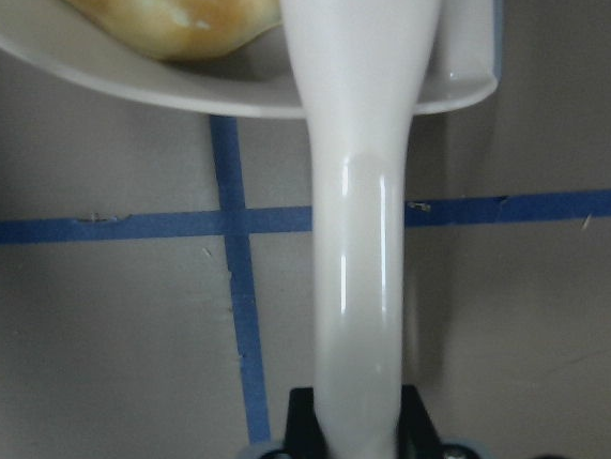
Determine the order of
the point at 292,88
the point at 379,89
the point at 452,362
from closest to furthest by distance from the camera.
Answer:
the point at 379,89 → the point at 292,88 → the point at 452,362

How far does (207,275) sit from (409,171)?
0.088 m

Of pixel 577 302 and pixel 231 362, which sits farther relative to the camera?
pixel 231 362

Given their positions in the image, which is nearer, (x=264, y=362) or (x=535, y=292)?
(x=535, y=292)

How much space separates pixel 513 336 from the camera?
0.620ft

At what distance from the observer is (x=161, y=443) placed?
224mm

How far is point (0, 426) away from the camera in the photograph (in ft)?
0.761

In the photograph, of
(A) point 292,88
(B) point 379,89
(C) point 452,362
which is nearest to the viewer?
(B) point 379,89

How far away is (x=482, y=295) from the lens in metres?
0.186

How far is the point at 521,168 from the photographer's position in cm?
17.1

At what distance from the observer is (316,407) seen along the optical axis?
0.134 meters

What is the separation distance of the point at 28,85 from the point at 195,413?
14.8 cm

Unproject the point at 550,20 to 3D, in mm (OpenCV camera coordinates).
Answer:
(78, -67, 158)

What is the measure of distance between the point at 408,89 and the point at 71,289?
0.524 feet

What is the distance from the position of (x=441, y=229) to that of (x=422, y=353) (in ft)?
0.169

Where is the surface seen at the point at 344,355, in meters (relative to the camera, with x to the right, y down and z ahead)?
(0.010, 0.033, 0.128)

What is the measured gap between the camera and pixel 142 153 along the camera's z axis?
0.612ft

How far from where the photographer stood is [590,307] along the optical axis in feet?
0.597

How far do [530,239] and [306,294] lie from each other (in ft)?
0.280

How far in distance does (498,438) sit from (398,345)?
0.104m

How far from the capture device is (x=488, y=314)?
0.616 ft

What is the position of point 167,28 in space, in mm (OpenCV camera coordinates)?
(-41, -60, 151)

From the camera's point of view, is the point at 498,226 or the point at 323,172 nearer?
the point at 323,172
